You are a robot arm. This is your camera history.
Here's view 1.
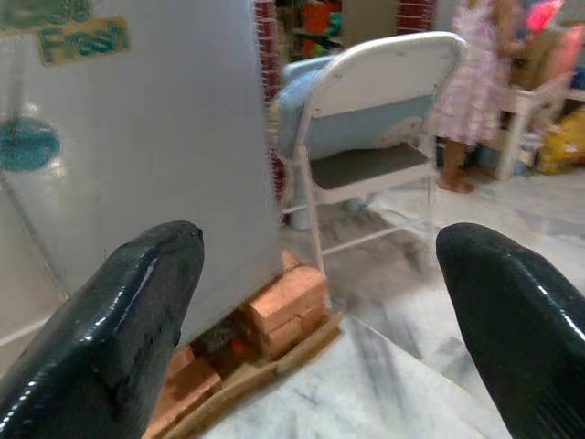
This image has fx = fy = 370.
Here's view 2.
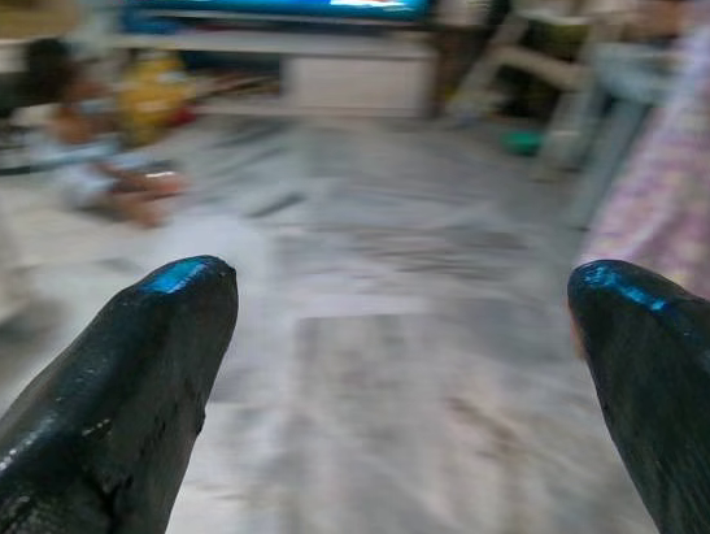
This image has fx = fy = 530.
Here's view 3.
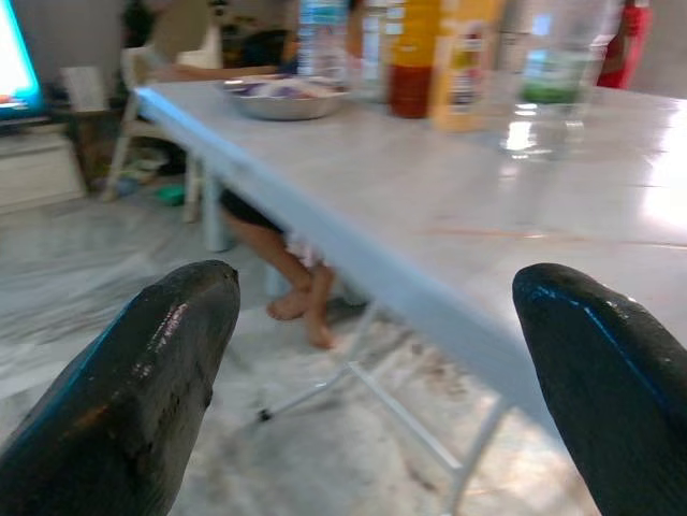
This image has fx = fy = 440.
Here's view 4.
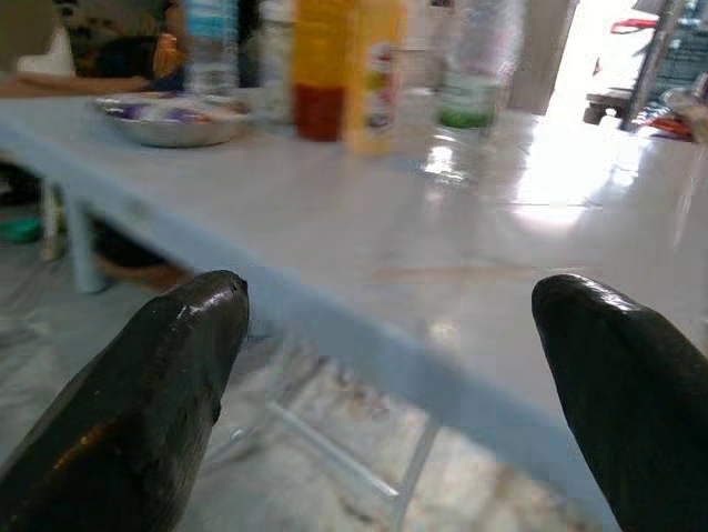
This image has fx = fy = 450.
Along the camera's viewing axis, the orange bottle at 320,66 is 0.49 meters out.
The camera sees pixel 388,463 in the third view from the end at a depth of 0.96 meters.
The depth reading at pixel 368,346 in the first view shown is 1.01 meters.
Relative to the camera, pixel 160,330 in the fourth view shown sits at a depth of 0.07 meters.
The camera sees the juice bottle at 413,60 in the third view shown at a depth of 0.55 meters.
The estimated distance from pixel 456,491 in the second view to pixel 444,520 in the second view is 0.06 meters.
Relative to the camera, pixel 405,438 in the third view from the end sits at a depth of 1.00 meters.
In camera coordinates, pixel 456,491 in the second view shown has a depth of 0.93 meters.
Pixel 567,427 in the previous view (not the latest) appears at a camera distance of 0.08 meters.
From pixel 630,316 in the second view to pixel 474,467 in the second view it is 0.97 meters.
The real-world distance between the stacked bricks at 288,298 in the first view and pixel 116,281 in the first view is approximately 0.87 meters.
